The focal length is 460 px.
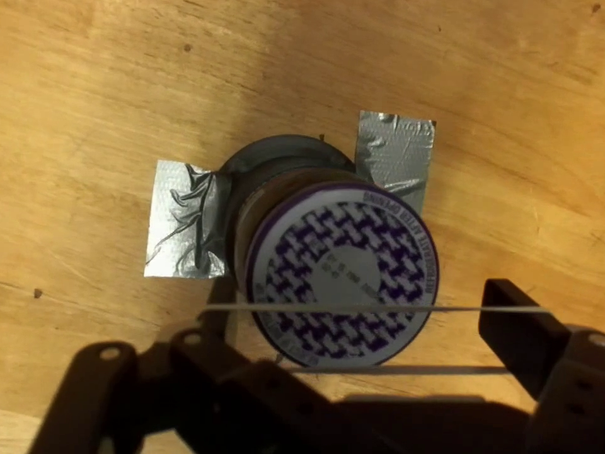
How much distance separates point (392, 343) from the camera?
6.25 inches

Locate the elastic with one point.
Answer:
[460, 309]

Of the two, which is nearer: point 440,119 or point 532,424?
point 532,424

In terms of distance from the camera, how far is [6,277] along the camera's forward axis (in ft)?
0.861

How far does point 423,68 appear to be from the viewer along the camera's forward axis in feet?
0.929

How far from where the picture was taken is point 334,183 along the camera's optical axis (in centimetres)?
14.8

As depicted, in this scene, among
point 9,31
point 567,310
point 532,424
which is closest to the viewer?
point 532,424

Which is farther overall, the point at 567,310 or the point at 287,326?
the point at 567,310

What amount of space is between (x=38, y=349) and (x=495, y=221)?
0.984 feet

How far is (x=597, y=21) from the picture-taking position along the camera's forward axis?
29.6 centimetres

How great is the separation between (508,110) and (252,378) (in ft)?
0.879

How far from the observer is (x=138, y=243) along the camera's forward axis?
0.272 meters

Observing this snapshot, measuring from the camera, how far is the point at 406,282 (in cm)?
15.5

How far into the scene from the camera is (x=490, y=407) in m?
0.097

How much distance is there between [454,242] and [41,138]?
258 mm

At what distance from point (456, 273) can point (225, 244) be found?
0.154 meters

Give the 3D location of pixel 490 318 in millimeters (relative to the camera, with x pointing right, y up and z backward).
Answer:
(62, -30, -157)

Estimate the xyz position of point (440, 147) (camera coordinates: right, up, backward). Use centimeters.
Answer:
(8.6, 5.0, -29.4)
